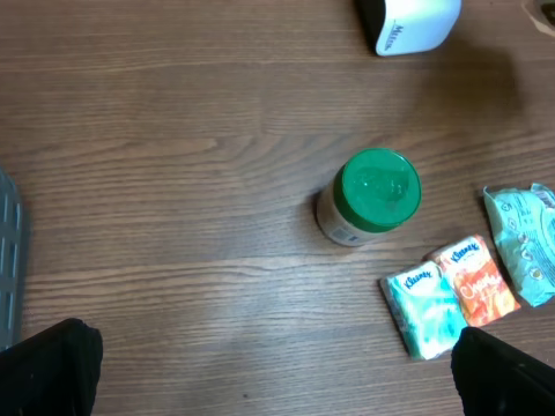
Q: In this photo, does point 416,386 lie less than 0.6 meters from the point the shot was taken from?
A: Yes
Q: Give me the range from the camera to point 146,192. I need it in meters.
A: 0.35 meters
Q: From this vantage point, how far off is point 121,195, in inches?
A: 14 inches
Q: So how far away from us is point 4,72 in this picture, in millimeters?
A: 366 millimeters
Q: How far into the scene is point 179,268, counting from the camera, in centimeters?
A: 34 centimeters
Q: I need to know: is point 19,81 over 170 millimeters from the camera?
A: Yes
